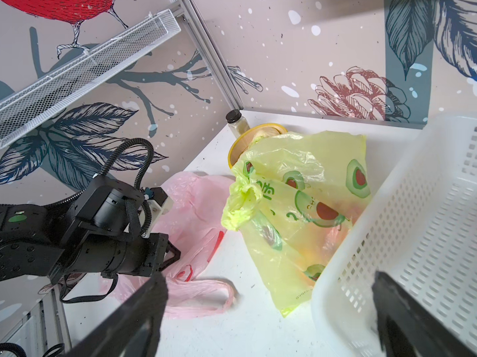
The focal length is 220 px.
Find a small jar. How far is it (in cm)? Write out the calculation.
Pixel: (237, 121)
Endpoints: (229, 111), (243, 132)
Size in the image = sqrt((243 - 229)**2 + (132 - 111)**2) = 25 px
True size ~ 6.6 cm
Depth = focal length * true size / size in the image = 220 * 6.6 / 25 = 58.1 cm
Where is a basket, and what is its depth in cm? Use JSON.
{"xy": [420, 234], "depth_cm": 33.9}
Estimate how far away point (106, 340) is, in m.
0.061
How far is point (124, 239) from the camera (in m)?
0.330
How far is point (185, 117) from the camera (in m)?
0.767
